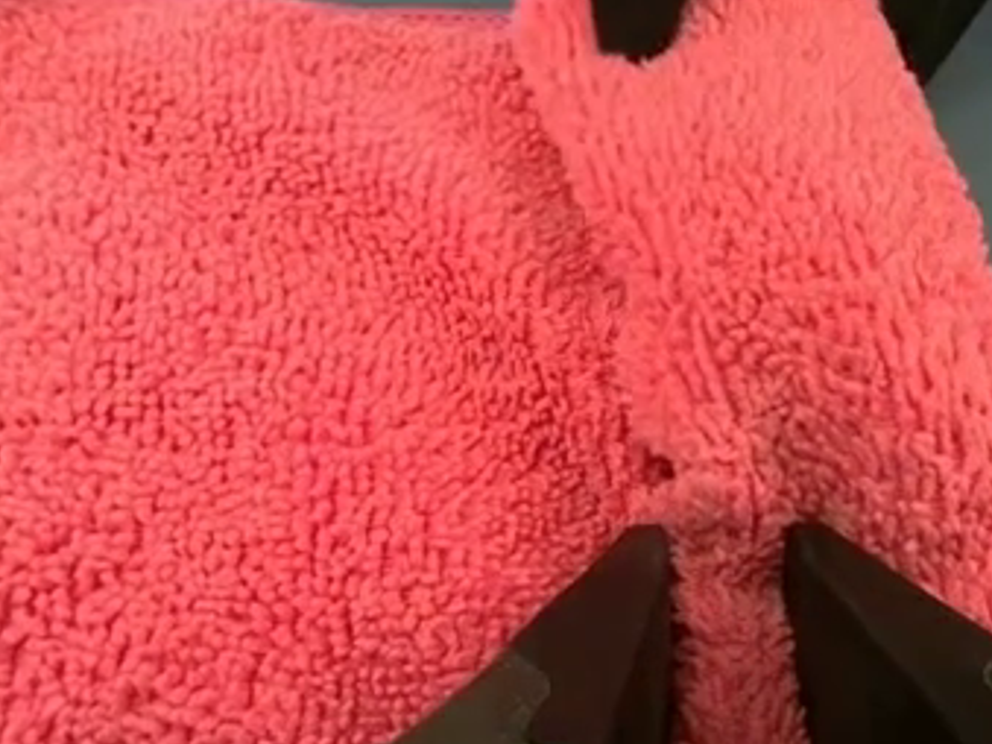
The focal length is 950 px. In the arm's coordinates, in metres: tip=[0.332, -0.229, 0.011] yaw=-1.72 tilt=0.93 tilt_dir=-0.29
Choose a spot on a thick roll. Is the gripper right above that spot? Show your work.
Thick roll: pixel (794, 314)
Where the gripper would land: (727, 574)
Error right in the picture ≈ 0.005 m
Error up in the picture ≈ 0.027 m
Picture right, in the arm's axes = (cos(yaw), sin(yaw)) = (cos(-1.72), sin(-1.72)) = (-0.149, -0.989)
Picture up, in the arm's axes = (-sin(yaw), cos(yaw)) = (0.989, -0.149)
Move = error right × picture right + error up × picture up = 0.005 × (-0.149, -0.989) + 0.027 × (0.989, -0.149) = (0.026, -0.009) m
New position = tip + move = (0.332, -0.229) + (0.026, -0.009) = (0.358, -0.238) m
Length of the move = √(0.026² + (-0.009)²) = 0.028 m
Lined up (within 0.02 m)? 0.028 ≥ 0.02, so no
